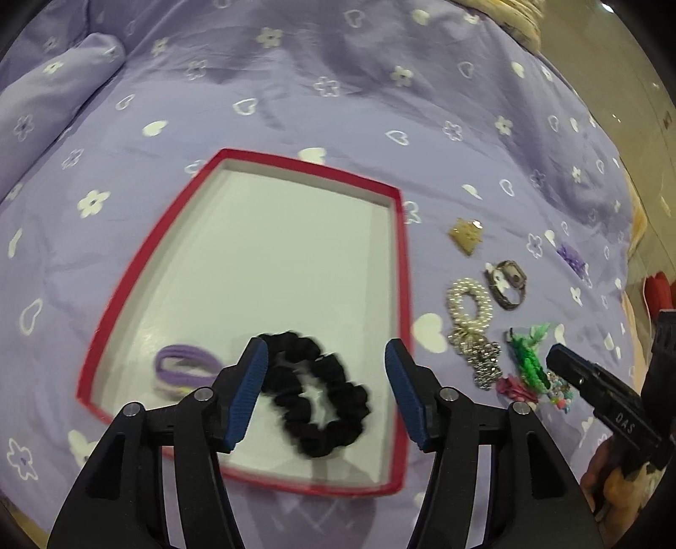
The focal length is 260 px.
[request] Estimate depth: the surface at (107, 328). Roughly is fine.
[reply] Around 133 mm.
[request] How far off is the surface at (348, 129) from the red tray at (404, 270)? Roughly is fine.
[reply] 255 mm
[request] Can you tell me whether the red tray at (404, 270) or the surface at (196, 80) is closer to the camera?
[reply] The red tray at (404, 270) sits closer.
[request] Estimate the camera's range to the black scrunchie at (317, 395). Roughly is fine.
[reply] 161 mm from the camera.
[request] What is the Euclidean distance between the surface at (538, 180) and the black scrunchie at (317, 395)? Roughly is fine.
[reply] About 623 mm, straight-line.
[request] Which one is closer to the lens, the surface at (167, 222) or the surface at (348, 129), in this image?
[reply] The surface at (167, 222) is nearer.
